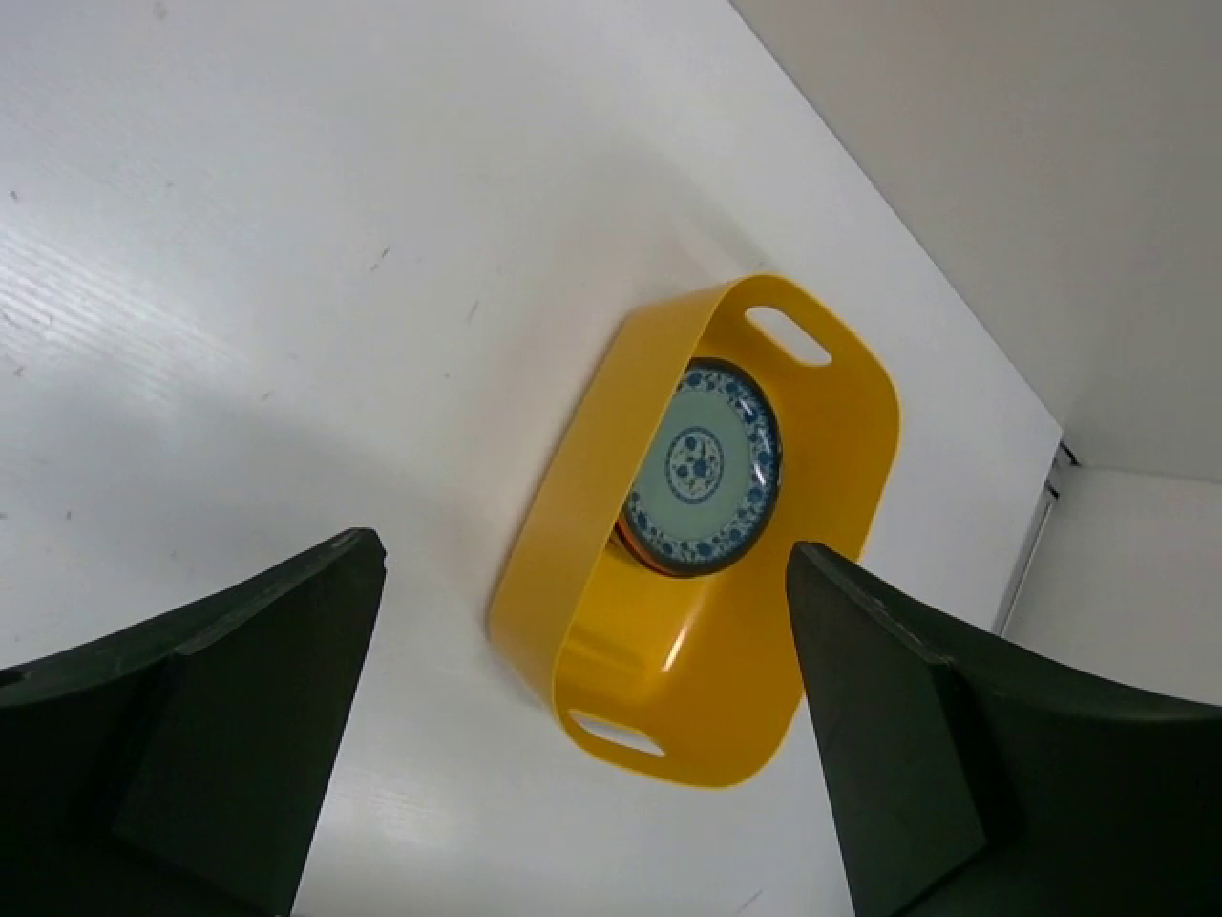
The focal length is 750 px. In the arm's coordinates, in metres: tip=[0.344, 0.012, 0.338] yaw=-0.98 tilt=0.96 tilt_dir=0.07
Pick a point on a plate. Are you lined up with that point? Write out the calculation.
Plate: at (701, 497)
Where the gripper would land if lowered straight down: (265, 450)
Error right in the picture ≈ 0.277 m
Error up in the picture ≈ -0.041 m
Picture right, in the arm's axes = (cos(yaw), sin(yaw)) = (cos(-0.98), sin(-0.98)) = (0.557, -0.830)
Picture up, in the arm's axes = (-sin(yaw), cos(yaw)) = (0.830, 0.557)
Move = error right × picture right + error up × picture up = 0.277 × (0.557, -0.830) + (-0.041) × (0.830, 0.557) = (0.120, -0.253) m
Target = tip + move = (0.344, 0.012) + (0.120, -0.253) = (0.464, -0.241) m
Length of the move = √(0.120² + (-0.253)²) = 0.280 m
Lined up (within 0.02 m)? 0.280 ≥ 0.02, so no
